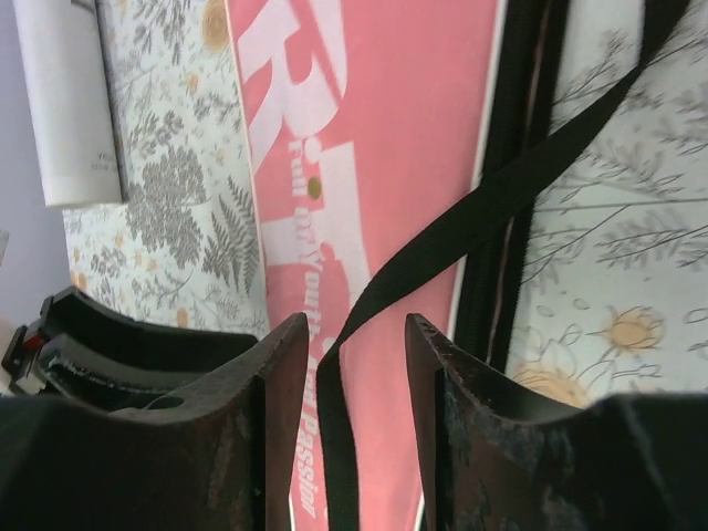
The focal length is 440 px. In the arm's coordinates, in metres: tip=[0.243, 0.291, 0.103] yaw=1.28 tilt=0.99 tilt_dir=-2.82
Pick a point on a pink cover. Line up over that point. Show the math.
Pink cover: at (365, 91)
Going straight down, the gripper lands at: (441, 301)
Error right in the picture ≈ -0.037 m
Error up in the picture ≈ 0.095 m
Picture right, in the arm's axes = (cos(yaw), sin(yaw)) = (cos(1.28), sin(1.28)) = (0.287, 0.958)
Picture up, in the arm's axes = (-sin(yaw), cos(yaw)) = (-0.958, 0.287)
Move = error right × picture right + error up × picture up = -0.037 × (0.287, 0.958) + 0.095 × (-0.958, 0.287) = (-0.102, -0.008) m
New position = tip + move = (0.243, 0.291) + (-0.102, -0.008) = (0.141, 0.283) m
Length of the move = √((-0.102)² + (-0.008)²) = 0.102 m
Lined up before moving (within 0.02 m)? 0.102 ≥ 0.02, so no
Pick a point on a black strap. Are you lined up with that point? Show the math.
Black strap: at (454, 237)
Going straight down, the gripper lands at: (441, 301)
Error right in the picture ≈ 0.006 m
Error up in the picture ≈ 0.028 m
Picture right, in the arm's axes = (cos(yaw), sin(yaw)) = (cos(1.28), sin(1.28)) = (0.287, 0.958)
Picture up, in the arm's axes = (-sin(yaw), cos(yaw)) = (-0.958, 0.287)
Move = error right × picture right + error up × picture up = 0.006 × (0.287, 0.958) + 0.028 × (-0.958, 0.287) = (-0.025, 0.014) m
New position = tip + move = (0.243, 0.291) + (-0.025, 0.014) = (0.218, 0.305) m
Length of the move = √((-0.025)² + 0.014²) = 0.029 m
Lined up (within 0.02 m)? 0.029 ≥ 0.02, so no
